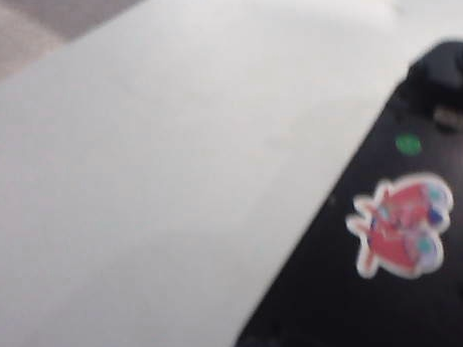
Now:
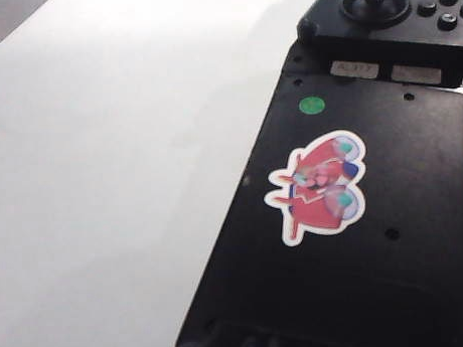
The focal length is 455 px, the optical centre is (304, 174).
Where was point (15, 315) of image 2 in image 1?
[101, 264]
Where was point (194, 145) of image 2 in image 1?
[287, 148]
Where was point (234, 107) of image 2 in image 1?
[329, 121]
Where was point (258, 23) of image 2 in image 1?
[367, 46]
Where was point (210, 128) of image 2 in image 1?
[304, 136]
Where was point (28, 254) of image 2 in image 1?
[123, 211]
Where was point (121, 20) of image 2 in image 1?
[243, 13]
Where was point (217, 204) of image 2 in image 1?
[298, 211]
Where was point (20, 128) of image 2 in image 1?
[136, 91]
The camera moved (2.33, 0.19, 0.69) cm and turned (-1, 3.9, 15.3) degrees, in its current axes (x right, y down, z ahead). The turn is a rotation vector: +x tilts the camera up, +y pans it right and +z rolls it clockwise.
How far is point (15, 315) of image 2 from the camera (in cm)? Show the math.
In image 1: (101, 264)
Lens distortion: small
Without the rotation = (101, 264) rotated by (1, -3.9, -15.3) degrees = (95, 314)
Shift in x = 95 − 15 = 80 px
Pixels from centre = 95 − 304 = -209 px
Depth = (focal length × move right − pixels from centre × move ahead) / shift = (455 × 2.33 − (-209) × 0.69) / 80 = (1060.15 − (-144.21)) / 80 = 1204.36 / 80 = 15.1 cm
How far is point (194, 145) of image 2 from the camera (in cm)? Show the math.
In image 1: (287, 148)
Lens distortion: small
Without the rotation = (287, 148) rotated by (1, -3.9, -15.3) degrees = (249, 150)
Shift in x = 249 − 194 = 55 px
Pixels from centre = 249 − 304 = -55 px
Depth = (focal length × move right − pixels from centre × move ahead) / shift = (455 × 2.33 − (-55) × 0.69) / 55 = (1060.15 − (-37.95)) / 55 = 1098.1 / 55 = 20.0 cm
